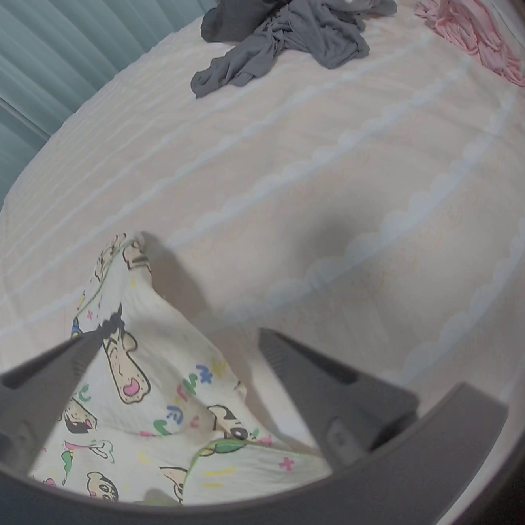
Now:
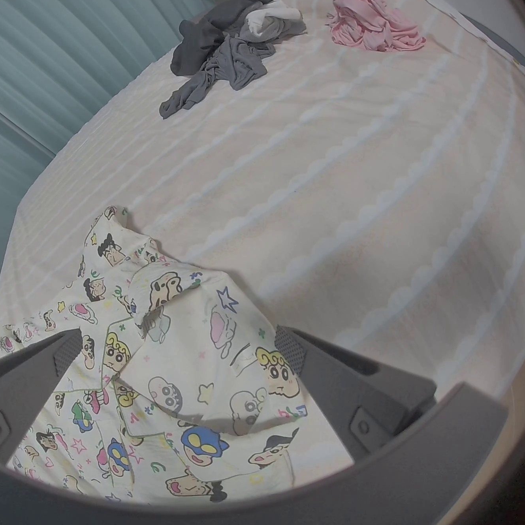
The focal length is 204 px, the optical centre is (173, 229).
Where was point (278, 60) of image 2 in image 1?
[377, 40]
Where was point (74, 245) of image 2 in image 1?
[51, 293]
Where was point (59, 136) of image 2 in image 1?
[57, 117]
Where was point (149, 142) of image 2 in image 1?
[174, 134]
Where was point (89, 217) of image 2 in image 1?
[71, 251]
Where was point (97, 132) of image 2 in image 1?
[97, 113]
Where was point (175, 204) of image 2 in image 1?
[241, 294]
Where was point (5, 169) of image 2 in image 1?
out of view
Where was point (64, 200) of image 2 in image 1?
[47, 205]
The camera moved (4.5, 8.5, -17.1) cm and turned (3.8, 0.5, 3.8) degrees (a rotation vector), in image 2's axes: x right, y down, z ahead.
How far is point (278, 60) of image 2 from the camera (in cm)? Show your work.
In image 1: (377, 40)
Lens distortion: too large to triangulate
Depth ≈ 32.5 cm
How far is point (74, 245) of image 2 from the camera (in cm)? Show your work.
In image 1: (51, 293)
Lens distortion: too large to triangulate
Depth ≈ 42.4 cm
